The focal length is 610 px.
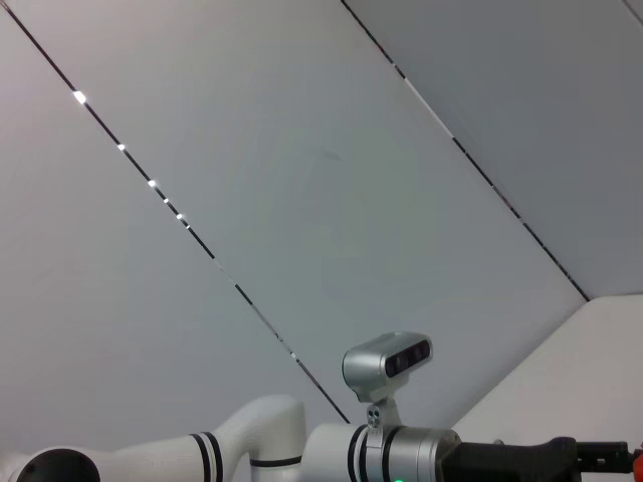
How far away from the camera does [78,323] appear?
2.784 feet

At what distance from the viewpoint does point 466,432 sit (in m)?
0.842

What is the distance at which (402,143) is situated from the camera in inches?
36.57

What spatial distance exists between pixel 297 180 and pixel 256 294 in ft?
0.597

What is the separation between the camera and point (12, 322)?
32.84 inches

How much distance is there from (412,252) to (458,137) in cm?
18.7

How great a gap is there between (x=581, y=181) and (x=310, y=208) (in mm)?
373

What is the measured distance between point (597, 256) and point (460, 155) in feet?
0.800

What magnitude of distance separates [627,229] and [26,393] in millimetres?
807

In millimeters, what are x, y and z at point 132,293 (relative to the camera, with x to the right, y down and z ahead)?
(-277, 72, 865)

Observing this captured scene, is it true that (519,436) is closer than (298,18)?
Yes

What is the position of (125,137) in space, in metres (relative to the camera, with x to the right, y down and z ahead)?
(-0.294, -0.153, 0.885)

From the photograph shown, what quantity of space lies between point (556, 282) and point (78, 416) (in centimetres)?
71.6

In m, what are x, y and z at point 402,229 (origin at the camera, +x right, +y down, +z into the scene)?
(0.113, -0.020, 0.925)

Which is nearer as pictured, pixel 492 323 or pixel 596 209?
pixel 596 209

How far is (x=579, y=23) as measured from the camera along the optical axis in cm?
60.4

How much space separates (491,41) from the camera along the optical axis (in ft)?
2.373

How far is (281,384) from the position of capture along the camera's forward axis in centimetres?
88.6

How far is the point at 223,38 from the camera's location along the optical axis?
2.989 feet

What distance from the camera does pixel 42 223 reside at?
0.854 m

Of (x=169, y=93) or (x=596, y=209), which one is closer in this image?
(x=596, y=209)
